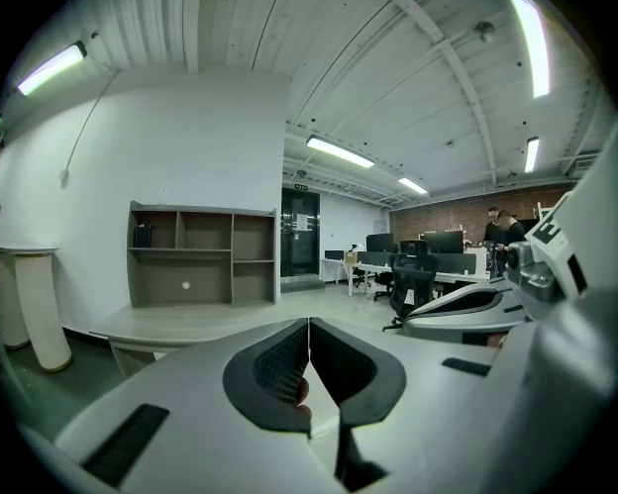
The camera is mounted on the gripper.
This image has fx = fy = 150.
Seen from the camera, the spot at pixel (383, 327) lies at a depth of 1.6 m.
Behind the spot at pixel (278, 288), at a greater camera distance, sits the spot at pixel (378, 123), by 0.7 m.
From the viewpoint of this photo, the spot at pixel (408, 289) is 1.4 m away.
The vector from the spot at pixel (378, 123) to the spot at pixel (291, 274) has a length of 3.7 m.
